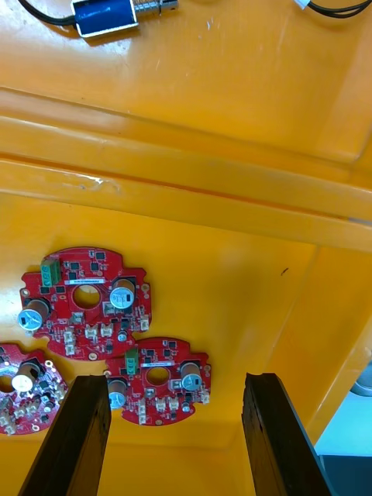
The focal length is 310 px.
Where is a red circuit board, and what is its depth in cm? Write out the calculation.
Position in the image: (100, 269)
Edges: (22, 303), (150, 303)
Size in pixels = 150 - 22 = 128 px
Actual size ~ 9.0 cm
Depth = focal length * actual size / size in pixels = 310 * 9.0 / 128 = 21.8 cm
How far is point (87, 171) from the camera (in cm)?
12.6
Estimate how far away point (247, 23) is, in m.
0.163
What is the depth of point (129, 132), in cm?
14.5
